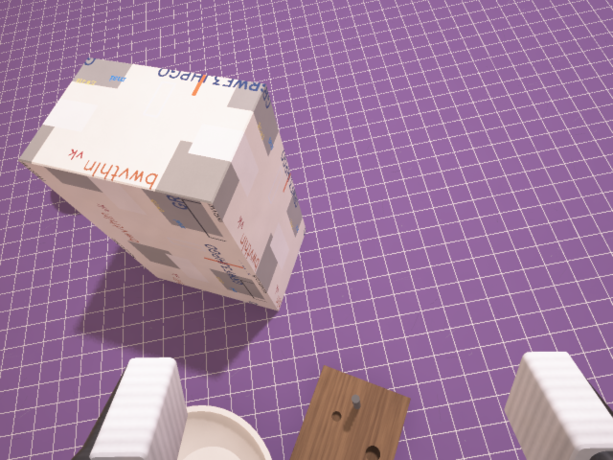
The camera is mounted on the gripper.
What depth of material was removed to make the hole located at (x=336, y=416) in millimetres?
6 millimeters
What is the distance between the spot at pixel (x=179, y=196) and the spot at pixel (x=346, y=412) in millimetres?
198 millimeters
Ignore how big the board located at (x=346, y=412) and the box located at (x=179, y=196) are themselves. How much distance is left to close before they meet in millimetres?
59 millimeters
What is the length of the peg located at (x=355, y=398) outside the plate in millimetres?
44 millimeters
